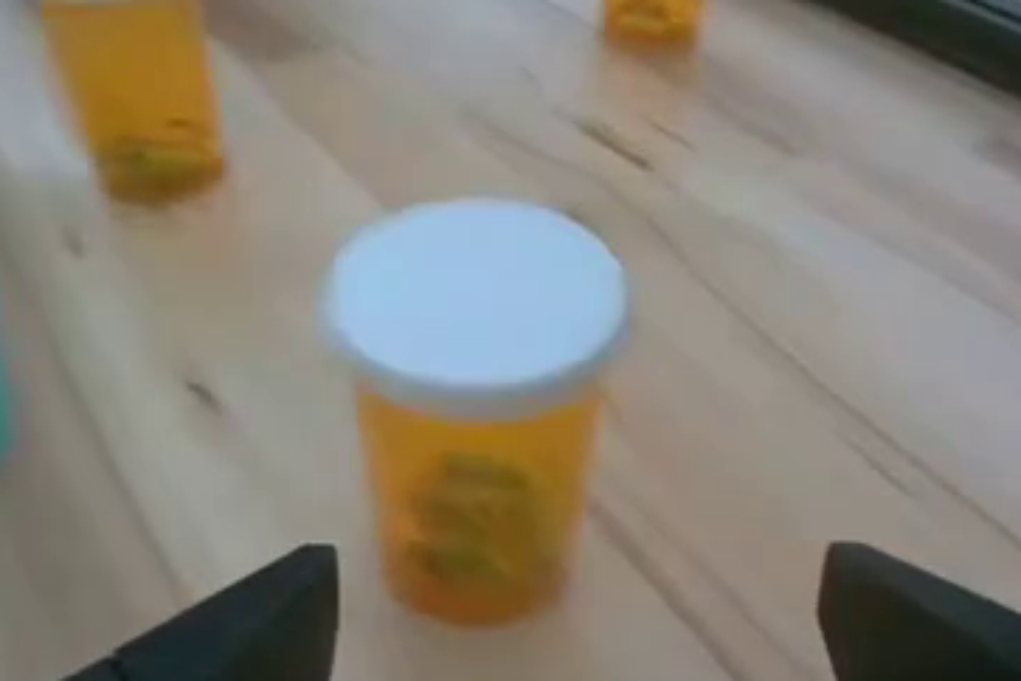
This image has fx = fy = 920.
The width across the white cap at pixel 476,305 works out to 4 centimeters.
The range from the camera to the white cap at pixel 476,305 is 14 centimeters.
